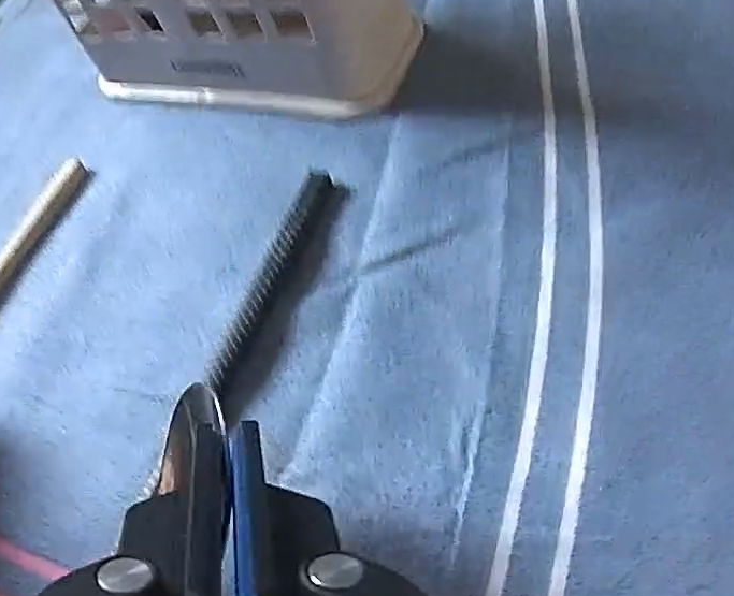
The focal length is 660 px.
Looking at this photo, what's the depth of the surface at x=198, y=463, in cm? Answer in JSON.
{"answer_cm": 10.3}

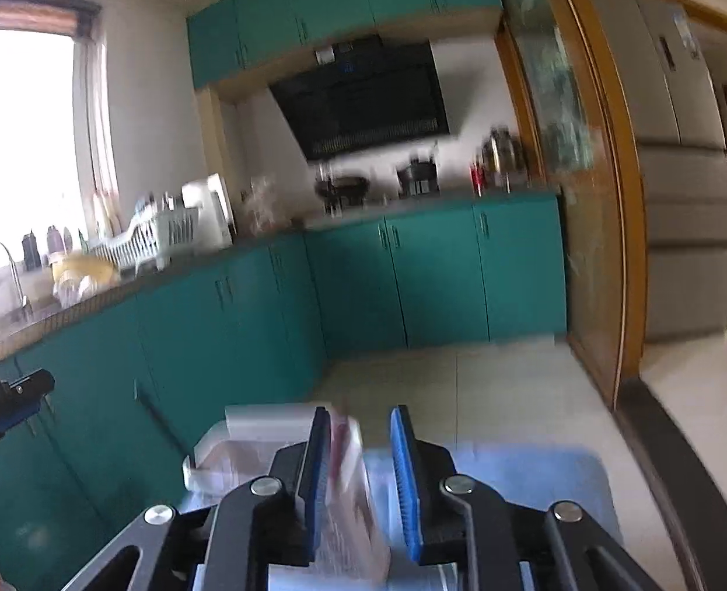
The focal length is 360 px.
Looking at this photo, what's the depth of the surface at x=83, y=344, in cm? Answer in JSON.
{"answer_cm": 60.3}

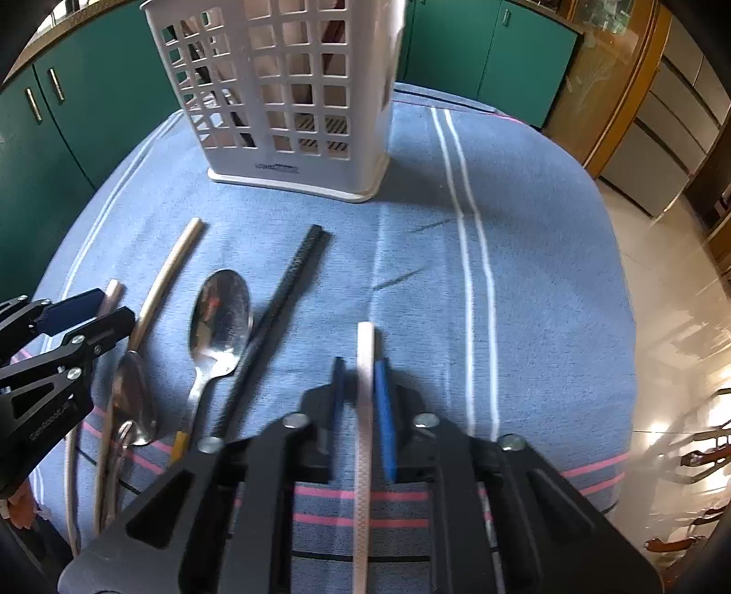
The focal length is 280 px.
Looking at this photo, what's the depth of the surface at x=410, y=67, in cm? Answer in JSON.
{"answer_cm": 117.5}

